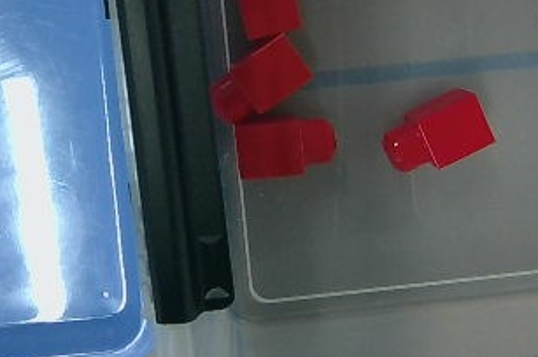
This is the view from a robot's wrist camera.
Query: What would a ruler say the red block @ (444, 130) is, lengthwise (metres)? Answer in a sentence.
Result: In the real world, the longest dimension of the red block @ (444, 130) is about 0.058 m.
Query: Give me the depth of the red block @ (444, 130). Give it in metres. Answer in a sentence.
Result: The distance between the lens and the red block @ (444, 130) is 0.463 m.
Query: How wide is the red block @ (444, 130) where the fingers would close on it (metres)? Answer in a sentence.
Result: To fit around the red block @ (444, 130), the fingers should spread 0.038 m.
